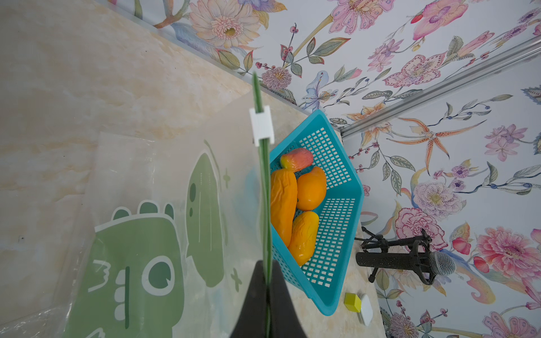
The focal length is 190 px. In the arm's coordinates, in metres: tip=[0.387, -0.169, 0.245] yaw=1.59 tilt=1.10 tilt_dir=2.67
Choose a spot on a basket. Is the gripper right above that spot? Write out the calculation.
Basket: at (318, 277)
Spot straight below the gripper: (150, 264)
Error right in the picture: about 0.288 m
Error up in the picture: about -0.026 m
Picture right, in the arm's axes = (cos(yaw), sin(yaw)) = (cos(1.59), sin(1.59)) = (-0.019, 1.000)
Picture up, in the arm's axes = (-sin(yaw), cos(yaw)) = (-1.000, -0.019)
Move = error right * picture right + error up * picture up = 0.288 * (-0.019, 1.000) + (-0.026) * (-1.000, -0.019) = (0.021, 0.288) m
Goal = tip + move = (0.387, -0.169) + (0.021, 0.288) = (0.408, 0.119) m
Length of the move = sqrt(0.021^2 + 0.288^2) = 0.289 m
Lined up (within 0.02 m)? 0.289 >= 0.02, so no
